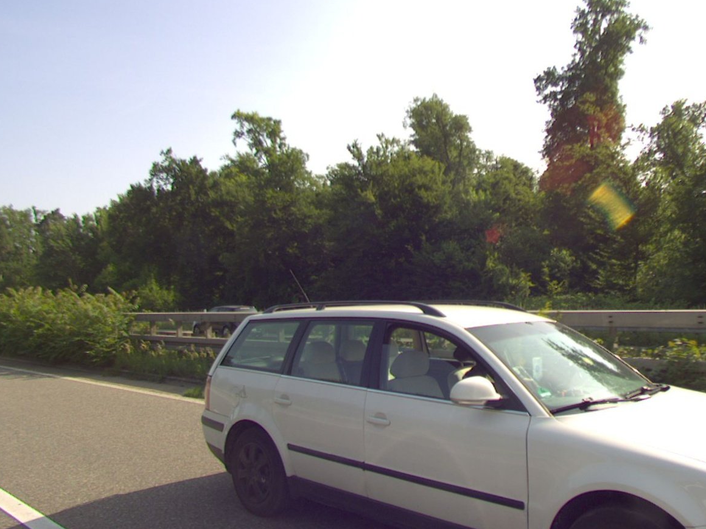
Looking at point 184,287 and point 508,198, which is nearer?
point 508,198

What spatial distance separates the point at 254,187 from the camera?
55.8 meters

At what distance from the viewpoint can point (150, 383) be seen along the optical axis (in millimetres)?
12775

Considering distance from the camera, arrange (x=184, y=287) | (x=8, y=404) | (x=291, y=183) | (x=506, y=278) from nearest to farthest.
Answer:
1. (x=8, y=404)
2. (x=506, y=278)
3. (x=291, y=183)
4. (x=184, y=287)

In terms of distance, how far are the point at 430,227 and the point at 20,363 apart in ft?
106

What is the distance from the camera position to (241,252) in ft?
203

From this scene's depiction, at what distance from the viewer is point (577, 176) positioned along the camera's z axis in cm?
4651

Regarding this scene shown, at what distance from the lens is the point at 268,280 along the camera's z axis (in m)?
61.1

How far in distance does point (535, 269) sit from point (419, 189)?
10659 millimetres

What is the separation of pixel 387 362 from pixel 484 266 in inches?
1417

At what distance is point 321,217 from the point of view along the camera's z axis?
179 feet

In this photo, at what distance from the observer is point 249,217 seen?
5382cm

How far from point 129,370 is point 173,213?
51.0 m

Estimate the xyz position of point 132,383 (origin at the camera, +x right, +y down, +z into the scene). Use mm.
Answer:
(-4504, 2390, 12887)

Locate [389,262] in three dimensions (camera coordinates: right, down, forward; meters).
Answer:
(2.83, -0.08, 45.83)

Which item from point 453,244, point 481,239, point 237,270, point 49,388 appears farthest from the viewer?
point 237,270

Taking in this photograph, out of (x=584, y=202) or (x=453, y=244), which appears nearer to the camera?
(x=584, y=202)

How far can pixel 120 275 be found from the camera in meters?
82.3

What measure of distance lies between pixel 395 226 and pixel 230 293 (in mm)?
23417

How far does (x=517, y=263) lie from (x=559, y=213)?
284 inches

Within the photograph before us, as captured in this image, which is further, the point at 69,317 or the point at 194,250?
the point at 194,250

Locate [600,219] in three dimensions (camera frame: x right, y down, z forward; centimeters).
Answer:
(1647, -298, 3926)

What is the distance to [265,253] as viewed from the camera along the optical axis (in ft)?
177
